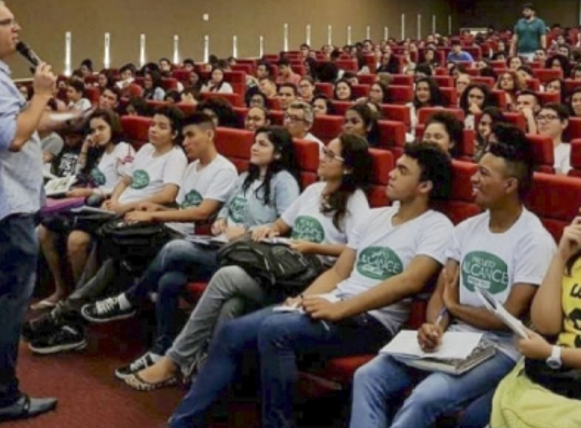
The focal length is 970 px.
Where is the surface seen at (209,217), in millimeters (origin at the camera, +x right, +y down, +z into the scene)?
(-347, 15, 4169)

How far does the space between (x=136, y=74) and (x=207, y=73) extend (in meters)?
1.17

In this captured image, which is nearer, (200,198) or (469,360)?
(469,360)

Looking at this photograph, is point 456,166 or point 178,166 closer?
point 456,166

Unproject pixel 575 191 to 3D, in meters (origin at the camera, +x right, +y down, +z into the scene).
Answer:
(0.87, -0.07, 2.92)

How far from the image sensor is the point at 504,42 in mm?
16757

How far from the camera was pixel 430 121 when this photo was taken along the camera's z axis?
4.38m

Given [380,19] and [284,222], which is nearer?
[284,222]

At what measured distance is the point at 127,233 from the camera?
3.94 metres

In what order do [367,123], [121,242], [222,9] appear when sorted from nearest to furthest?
[121,242] < [367,123] < [222,9]

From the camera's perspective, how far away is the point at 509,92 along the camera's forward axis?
7.55 metres

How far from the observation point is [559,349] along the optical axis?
7.54 feet

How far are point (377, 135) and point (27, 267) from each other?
2432mm

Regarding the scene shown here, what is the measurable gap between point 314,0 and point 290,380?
17028mm

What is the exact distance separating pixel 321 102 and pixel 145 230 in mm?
2965

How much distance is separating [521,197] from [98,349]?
2079mm

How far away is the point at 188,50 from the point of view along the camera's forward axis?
15380 mm

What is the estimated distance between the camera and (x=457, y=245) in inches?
110

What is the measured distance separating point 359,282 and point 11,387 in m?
1.25

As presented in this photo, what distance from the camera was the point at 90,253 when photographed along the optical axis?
14.7 feet

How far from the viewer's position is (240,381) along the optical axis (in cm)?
352

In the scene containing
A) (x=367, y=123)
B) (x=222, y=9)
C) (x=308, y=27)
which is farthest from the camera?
(x=308, y=27)

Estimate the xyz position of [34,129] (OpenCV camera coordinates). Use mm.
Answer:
(-800, -266, 3062)
